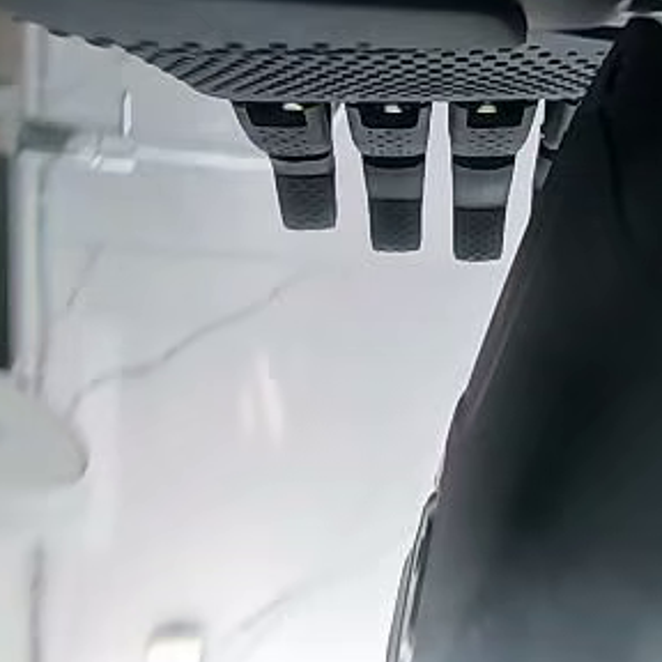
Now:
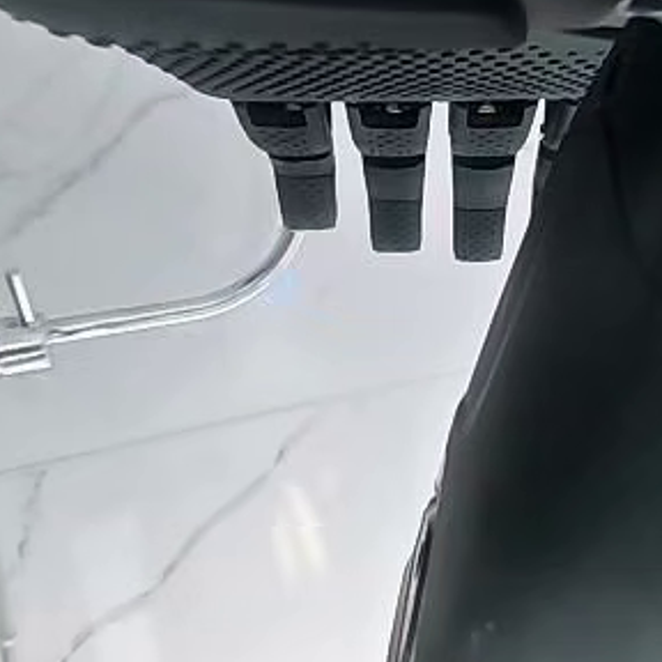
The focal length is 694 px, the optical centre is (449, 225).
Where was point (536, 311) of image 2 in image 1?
on the gripper
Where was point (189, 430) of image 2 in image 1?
[211, 254]
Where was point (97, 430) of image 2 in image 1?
[144, 234]
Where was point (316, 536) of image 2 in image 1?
[286, 364]
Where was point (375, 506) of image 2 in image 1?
[337, 356]
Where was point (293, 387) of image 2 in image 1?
[297, 245]
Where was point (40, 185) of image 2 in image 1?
hidden
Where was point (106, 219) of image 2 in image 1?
hidden
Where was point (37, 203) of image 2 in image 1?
hidden
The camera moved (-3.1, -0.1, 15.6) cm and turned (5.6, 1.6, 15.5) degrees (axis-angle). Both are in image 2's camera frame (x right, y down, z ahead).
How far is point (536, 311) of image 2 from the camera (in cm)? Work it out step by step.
Match in image 1: it moves with the camera, so can't triangulate
Estimated depth: about 6.8 cm
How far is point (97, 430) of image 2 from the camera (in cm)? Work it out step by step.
Match in image 1: (144, 234)
Lens distortion: small
With the camera's turn undone = (144, 234) rotated by (-5.6, -1.6, -15.5) degrees = (140, 388)
Shift in x = 140 - 97 = 43 px
Pixels from centre = 140 - 449 = -309 px
Depth = (focal length * move right - pixels from centre * move ahead) / shift = (694 * (-3.1) - (-309) * 15.6) / 43 = (-2151.4 - (-4820.4)) / 43 = 2669 / 43 = 62.1 cm
